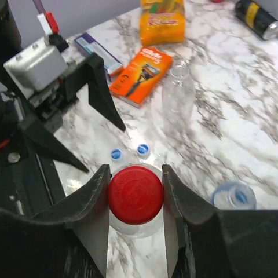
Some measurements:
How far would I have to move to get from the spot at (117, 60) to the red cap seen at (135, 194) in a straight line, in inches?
22.2in
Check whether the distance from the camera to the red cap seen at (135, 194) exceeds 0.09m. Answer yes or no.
Yes
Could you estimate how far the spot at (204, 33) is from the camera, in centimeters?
68.5cm
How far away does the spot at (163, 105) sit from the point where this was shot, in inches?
17.7in
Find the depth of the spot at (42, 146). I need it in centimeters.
27.9cm
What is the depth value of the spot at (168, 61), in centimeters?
62.5cm
